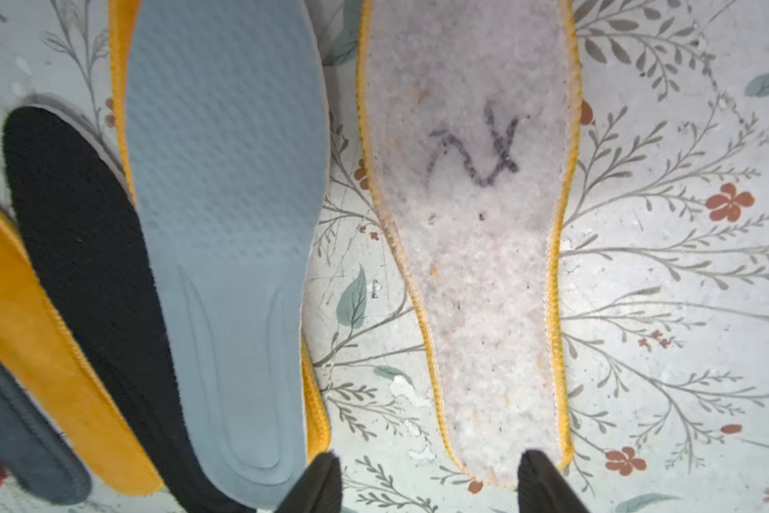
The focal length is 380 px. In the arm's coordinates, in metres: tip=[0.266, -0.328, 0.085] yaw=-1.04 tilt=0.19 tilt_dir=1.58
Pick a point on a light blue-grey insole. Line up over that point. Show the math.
Light blue-grey insole: at (226, 92)
Where the gripper would land: (468, 316)
Error right in the image ≈ -0.091 m
Error up in the image ≈ 0.084 m
Image right, in the arm's axes = (cos(yaw), sin(yaw)) = (cos(-1.04), sin(-1.04)) = (0.506, -0.862)
Image up, in the arm's axes = (-sin(yaw), cos(yaw)) = (0.862, 0.506)
Move = error right * image right + error up * image up = -0.091 * (0.506, -0.862) + 0.084 * (0.862, 0.506) = (0.026, 0.121) m
New position = tip + move = (0.266, -0.328) + (0.026, 0.121) = (0.292, -0.207) m
Distance to move = sqrt(0.026^2 + 0.121^2) = 0.124 m
Lined up already (within 0.02 m)? 0.124 >= 0.02, so no
